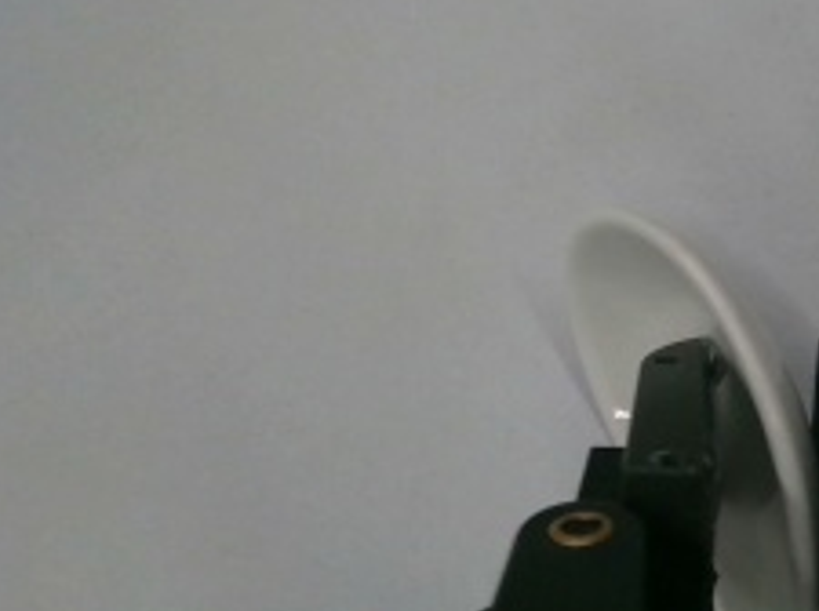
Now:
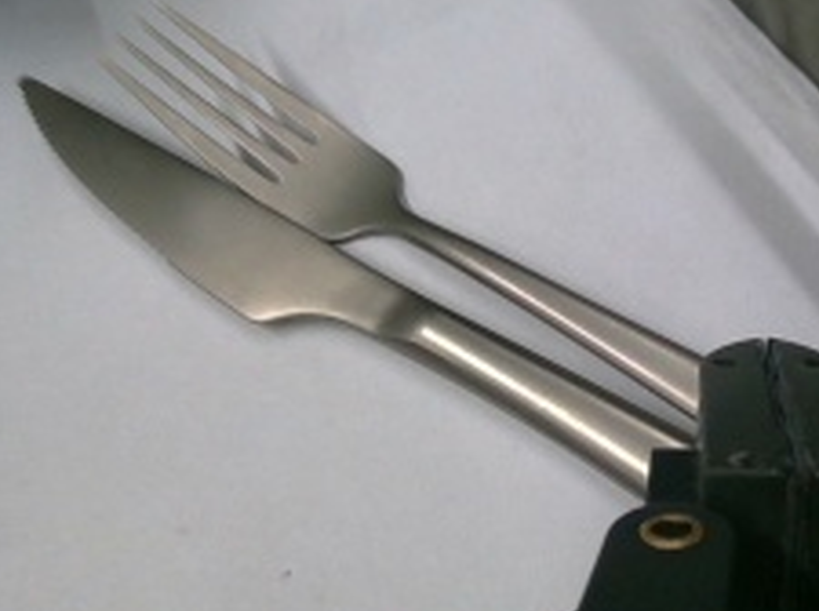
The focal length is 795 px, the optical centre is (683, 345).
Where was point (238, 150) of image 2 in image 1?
out of view
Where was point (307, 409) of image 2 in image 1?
out of view
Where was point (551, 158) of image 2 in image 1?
out of view
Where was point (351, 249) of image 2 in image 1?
out of view
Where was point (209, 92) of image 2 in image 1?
out of view
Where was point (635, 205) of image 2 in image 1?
out of view
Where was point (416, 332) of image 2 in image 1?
out of view
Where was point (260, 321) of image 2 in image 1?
out of view
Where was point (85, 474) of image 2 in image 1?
out of view
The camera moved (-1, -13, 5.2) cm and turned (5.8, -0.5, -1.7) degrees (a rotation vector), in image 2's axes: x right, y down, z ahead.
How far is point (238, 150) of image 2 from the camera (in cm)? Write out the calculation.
Same point in image 1: out of view, so can't triangulate
Depth ≈ 17.2 cm
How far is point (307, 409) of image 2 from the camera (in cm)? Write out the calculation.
Same point in image 1: out of view, so can't triangulate
Depth ≈ 14.3 cm
